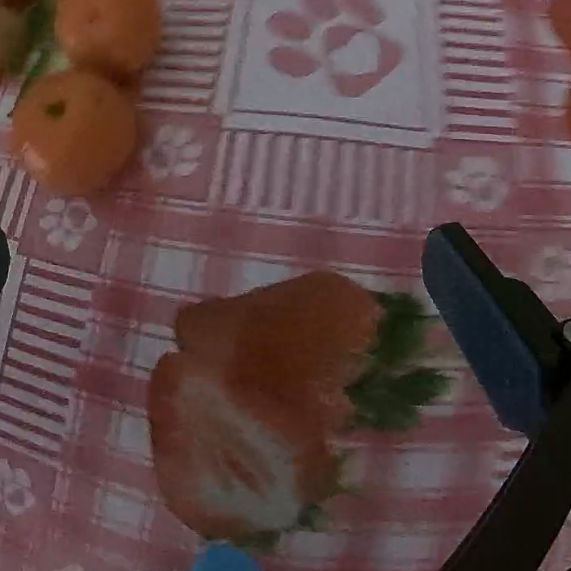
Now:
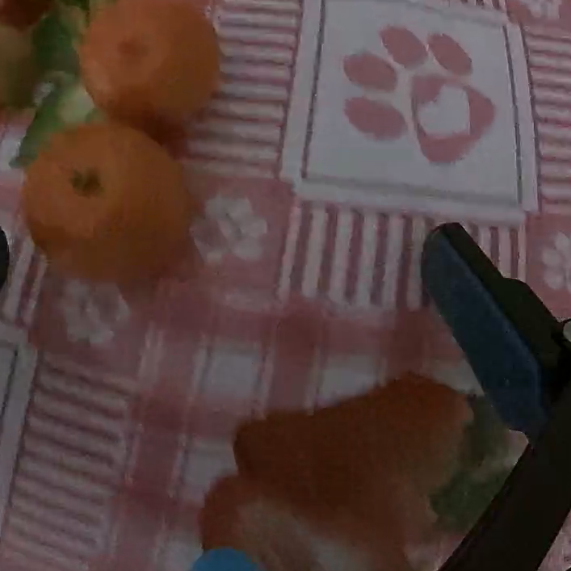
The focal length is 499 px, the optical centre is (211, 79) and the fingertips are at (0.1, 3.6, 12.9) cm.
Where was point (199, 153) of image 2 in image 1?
[149, 97]
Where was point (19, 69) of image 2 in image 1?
[15, 43]
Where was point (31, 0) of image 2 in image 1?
out of view
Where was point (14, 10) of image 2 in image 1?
out of view
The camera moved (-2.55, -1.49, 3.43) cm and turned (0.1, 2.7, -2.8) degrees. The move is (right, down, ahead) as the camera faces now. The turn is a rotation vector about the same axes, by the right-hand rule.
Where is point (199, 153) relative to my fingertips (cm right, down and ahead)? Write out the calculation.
In image 1: (149, 97)
Lens distortion: small
With the camera's turn undone = (149, 97) rotated by (-0.1, -2.7, 2.8) degrees = (124, 94)
Parallax in x = 124 - 199 = -75 px
Pixels from centre = 124 - 211 = -87 px
Depth = (focal length · move right - pixels from centre · move ahead) / parallax = (499 · (-2.55) - (-87) · 3.43) / (-75) = (-1272.45 - (-298.41)) / (-75) = -974.04 / (-75) = 13.0 cm
Right of the camera = (x - centre x) · depth / focal length = (199 - 211) · 13.0 / 499 = -0.3 cm
Down from the camera = (y - centre y) · depth / focal length = (153 - 79) · 13.0 / 499 = 1.9 cm
From the fingertips = (right, down, depth) - fingertips = (-0.3, 1.9, 13.0) - (0.1, 3.6, 12.9) = (-0.4, -1.7, 0.1) cm
If I closed now, would that point be between the fingertips? maybe
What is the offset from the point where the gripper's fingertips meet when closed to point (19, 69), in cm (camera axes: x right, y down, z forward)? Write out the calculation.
In image 1: (15, 43)
Lens distortion: too large to triangulate
Depth by eye ≈ 13.7 cm
Right of the camera ≈ -5.6 cm
Down from the camera ≈ -0.3 cm
From the fingertips = (right, down, depth) - fingertips = (-5.6, -0.3, 13.7) - (0.1, 3.6, 12.9) = (-5.7, -3.9, 0.8) cm
If I closed now, would that point be between the fingertips? no
